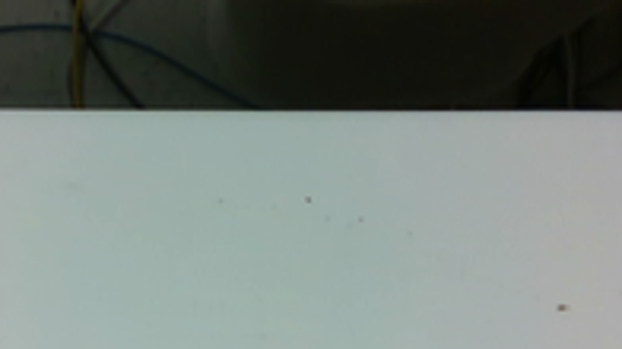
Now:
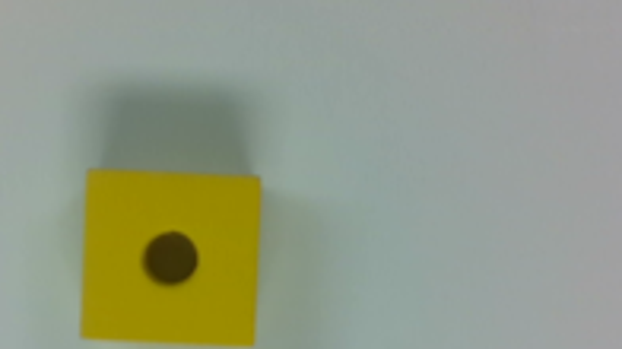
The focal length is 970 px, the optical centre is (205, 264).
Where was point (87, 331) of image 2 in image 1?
out of view
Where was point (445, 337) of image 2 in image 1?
out of view
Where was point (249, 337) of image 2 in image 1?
out of view
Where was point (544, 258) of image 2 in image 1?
out of view
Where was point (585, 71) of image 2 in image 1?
out of view
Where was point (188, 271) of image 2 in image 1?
out of view
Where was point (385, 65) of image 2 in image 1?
out of view
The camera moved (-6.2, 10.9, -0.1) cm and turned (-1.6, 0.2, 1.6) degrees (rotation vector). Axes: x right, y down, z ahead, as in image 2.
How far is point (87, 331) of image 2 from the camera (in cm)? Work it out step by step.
Same point in image 1: out of view, so can't triangulate
Depth ≈ 26.2 cm
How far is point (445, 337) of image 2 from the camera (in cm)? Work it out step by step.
Same point in image 1: out of view, so can't triangulate
Depth ≈ 29.3 cm
